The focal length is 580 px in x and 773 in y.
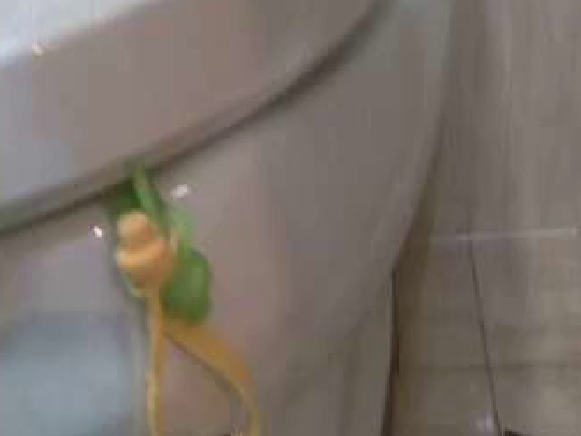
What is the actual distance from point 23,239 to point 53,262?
1.0cm

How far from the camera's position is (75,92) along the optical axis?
0.589ft

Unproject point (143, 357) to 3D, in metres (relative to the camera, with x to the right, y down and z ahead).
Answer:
(-0.052, 0.038, 0.208)

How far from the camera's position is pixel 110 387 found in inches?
8.21

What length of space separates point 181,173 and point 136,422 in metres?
0.071

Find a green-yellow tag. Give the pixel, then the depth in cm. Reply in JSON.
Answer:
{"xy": [168, 269], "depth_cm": 20.1}

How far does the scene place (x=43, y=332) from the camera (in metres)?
0.205

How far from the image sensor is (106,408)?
0.688 feet

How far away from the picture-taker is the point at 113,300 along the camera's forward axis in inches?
7.99

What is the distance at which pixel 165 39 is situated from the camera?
0.626ft

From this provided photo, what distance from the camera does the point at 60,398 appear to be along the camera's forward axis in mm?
209

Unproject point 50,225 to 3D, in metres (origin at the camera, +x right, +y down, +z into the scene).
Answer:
(-0.078, 0.002, 0.195)

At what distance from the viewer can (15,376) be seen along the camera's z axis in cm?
21.0
